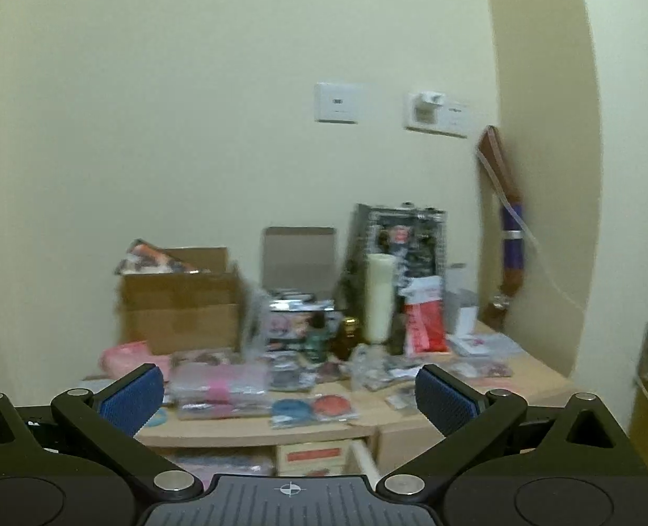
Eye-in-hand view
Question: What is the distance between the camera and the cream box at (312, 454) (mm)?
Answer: About 502 millimeters from the camera.

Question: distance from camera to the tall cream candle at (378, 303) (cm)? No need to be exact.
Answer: About 70 centimeters.

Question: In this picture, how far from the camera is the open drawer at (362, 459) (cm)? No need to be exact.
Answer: 48 centimeters from the camera.

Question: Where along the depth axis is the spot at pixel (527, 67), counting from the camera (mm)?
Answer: That's 725 millimeters.

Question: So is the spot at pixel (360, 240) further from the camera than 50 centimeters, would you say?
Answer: Yep.

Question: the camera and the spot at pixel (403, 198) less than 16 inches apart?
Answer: Nope.

